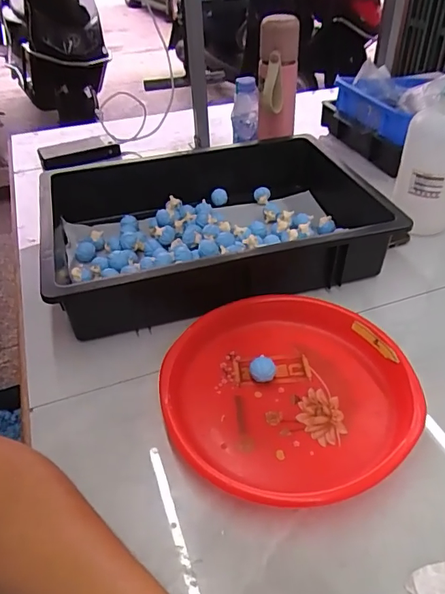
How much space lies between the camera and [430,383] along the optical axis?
19.15 inches

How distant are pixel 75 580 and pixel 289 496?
16.9cm

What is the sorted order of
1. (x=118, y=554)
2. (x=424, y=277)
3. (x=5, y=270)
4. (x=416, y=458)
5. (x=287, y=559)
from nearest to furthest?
(x=118, y=554), (x=287, y=559), (x=416, y=458), (x=424, y=277), (x=5, y=270)

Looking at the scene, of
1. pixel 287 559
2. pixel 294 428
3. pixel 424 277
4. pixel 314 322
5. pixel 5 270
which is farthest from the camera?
pixel 5 270

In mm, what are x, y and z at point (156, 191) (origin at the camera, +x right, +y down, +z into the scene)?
(-106, -171, 741)

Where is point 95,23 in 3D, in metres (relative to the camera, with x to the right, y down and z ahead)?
(-0.620, -1.335, 2.242)

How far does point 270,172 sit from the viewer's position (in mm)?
761

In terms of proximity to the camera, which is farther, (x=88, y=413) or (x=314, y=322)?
(x=314, y=322)

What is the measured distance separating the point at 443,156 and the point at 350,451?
44.3 cm

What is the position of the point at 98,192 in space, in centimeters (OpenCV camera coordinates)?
(-19.5, -16.4, 71.9)

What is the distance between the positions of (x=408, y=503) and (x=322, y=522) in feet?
0.248

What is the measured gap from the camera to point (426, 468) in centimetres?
40.3

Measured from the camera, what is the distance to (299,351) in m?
0.534

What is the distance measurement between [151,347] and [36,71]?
2.380 meters

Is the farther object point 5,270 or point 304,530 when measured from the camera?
point 5,270

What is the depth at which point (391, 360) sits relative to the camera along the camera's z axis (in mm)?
491

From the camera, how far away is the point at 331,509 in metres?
0.393

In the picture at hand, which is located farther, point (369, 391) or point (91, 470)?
point (369, 391)

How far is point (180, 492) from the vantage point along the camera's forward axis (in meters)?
0.409

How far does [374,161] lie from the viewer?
0.874m

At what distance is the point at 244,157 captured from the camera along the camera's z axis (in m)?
0.756

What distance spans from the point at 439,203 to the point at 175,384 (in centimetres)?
46.1

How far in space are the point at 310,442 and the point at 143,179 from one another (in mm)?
485
